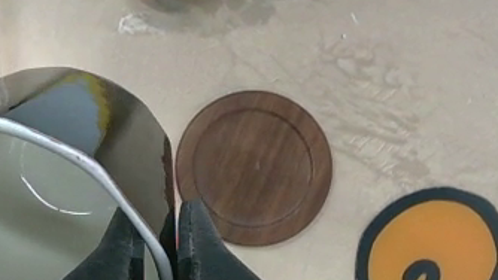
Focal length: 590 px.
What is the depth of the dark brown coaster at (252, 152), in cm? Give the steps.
True size ≈ 8.9 cm
Opposite edges: (201, 111), (310, 221)
Size in pixels = √((310 - 201)² + (221 - 111)²) = 155 px
Depth = focal length · true size / size in pixels = 590 · 8.9 / 155 = 33.9 cm
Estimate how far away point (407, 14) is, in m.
0.343
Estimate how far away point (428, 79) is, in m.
0.340
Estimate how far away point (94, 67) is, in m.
0.354
